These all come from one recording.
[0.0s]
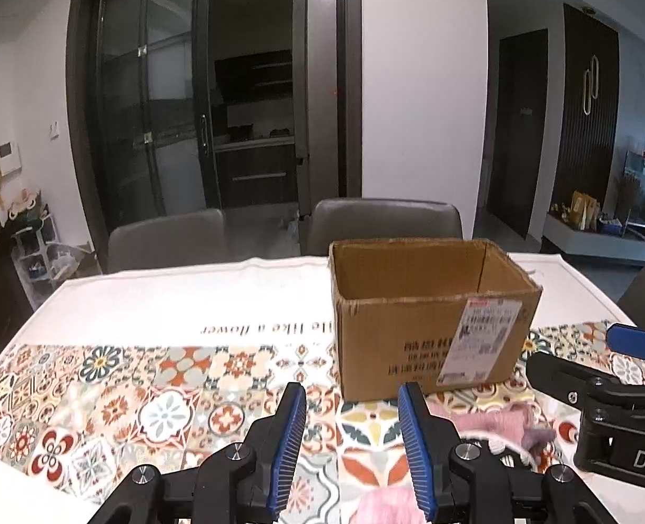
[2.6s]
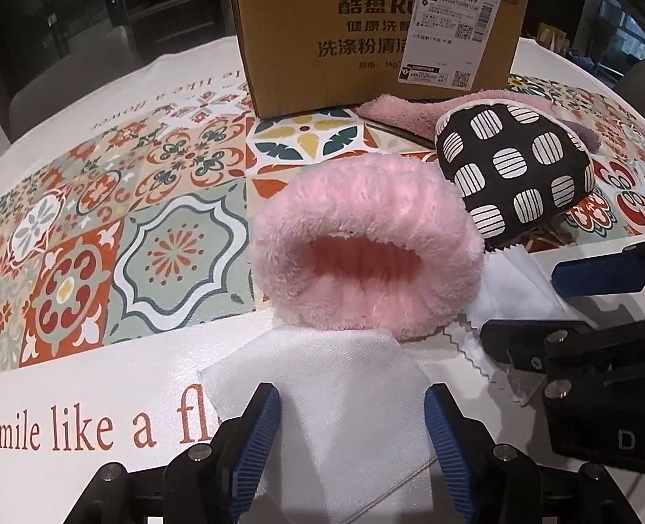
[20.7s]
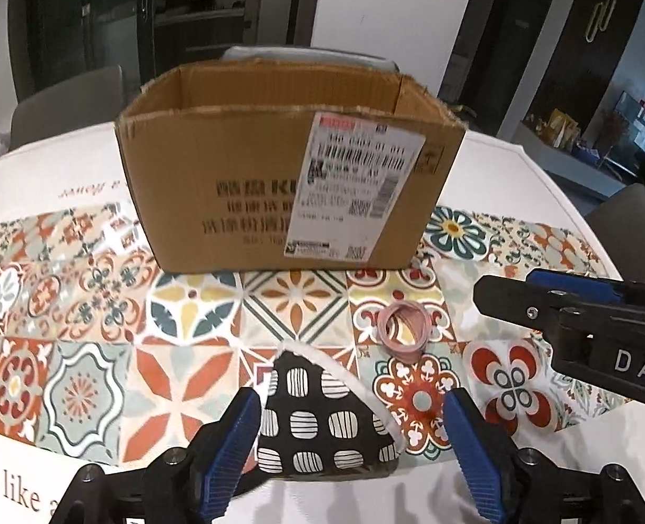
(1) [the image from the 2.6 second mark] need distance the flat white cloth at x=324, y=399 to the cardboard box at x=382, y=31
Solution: 24.1 centimetres
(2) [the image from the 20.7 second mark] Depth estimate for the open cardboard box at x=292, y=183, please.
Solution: 21.4 centimetres
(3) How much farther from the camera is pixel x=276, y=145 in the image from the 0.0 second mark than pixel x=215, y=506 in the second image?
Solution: 314.8 centimetres
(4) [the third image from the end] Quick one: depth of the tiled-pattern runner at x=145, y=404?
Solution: 36.8 centimetres
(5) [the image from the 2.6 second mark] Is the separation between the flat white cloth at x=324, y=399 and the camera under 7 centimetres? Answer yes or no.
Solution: no
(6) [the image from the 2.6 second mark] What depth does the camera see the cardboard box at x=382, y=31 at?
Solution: 19.3 centimetres
